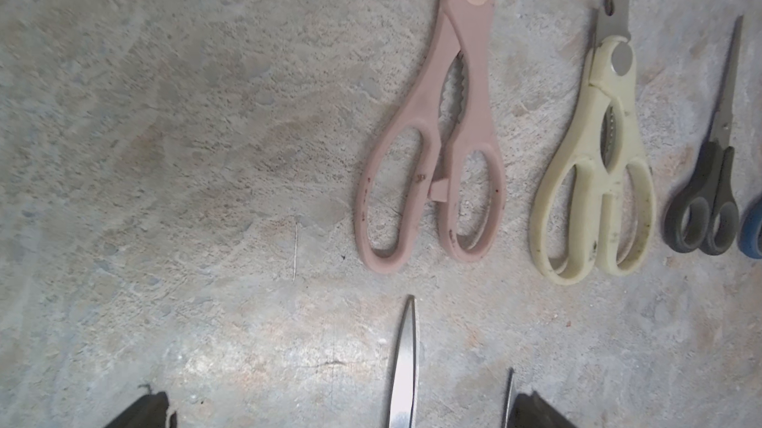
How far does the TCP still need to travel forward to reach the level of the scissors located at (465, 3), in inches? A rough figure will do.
roughly 4 inches
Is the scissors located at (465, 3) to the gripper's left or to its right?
right
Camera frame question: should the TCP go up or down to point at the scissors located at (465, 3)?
up
